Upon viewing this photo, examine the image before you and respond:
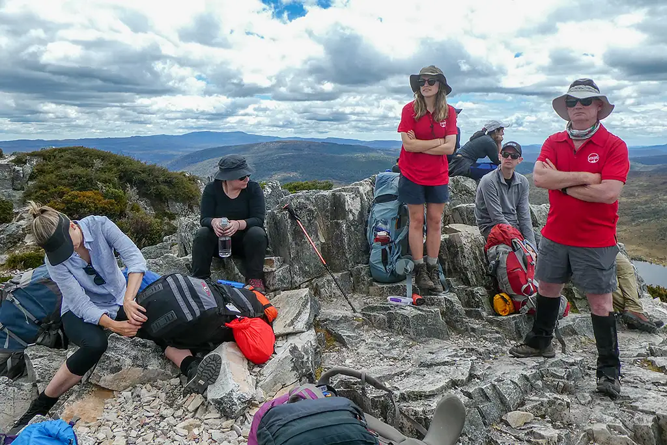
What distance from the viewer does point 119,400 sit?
5.17 metres

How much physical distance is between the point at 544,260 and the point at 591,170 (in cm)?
116

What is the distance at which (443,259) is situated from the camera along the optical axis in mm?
8773

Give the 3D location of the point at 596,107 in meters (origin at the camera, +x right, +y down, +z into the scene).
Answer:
(2.89, -1.26, 4.96)

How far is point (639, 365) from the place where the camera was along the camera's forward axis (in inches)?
256

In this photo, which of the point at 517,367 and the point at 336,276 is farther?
the point at 336,276

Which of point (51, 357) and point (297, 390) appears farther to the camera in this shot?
point (51, 357)

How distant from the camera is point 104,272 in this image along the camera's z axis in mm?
5426

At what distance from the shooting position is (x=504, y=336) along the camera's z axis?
23.4 feet

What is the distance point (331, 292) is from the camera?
8336 mm

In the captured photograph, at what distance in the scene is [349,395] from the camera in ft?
16.6

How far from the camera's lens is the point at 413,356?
6363mm

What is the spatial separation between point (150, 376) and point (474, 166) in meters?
8.93

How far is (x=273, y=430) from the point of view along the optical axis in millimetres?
2924

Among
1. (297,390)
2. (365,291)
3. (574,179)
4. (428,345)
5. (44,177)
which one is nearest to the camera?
(297,390)

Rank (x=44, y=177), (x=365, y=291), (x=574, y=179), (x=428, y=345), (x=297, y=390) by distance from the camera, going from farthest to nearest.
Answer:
(x=44, y=177) → (x=365, y=291) → (x=428, y=345) → (x=574, y=179) → (x=297, y=390)

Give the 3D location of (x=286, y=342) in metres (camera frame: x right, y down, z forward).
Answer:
(-0.62, 1.59, 5.98)

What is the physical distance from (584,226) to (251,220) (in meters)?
4.73

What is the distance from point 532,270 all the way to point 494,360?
1.96 metres

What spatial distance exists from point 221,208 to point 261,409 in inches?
170

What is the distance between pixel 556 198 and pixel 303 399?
3.65m

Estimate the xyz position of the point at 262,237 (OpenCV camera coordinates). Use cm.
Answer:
(-113, 25, 724)

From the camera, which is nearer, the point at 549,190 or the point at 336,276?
the point at 549,190
